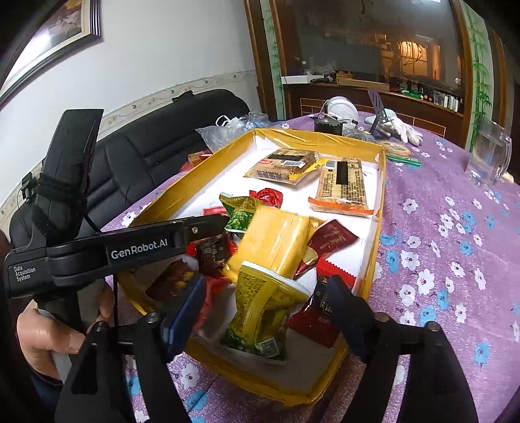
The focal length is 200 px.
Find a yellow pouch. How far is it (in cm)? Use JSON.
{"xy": [275, 241], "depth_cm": 14.5}
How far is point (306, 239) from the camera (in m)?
0.146
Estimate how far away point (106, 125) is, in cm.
81.6
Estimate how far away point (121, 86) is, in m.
0.773
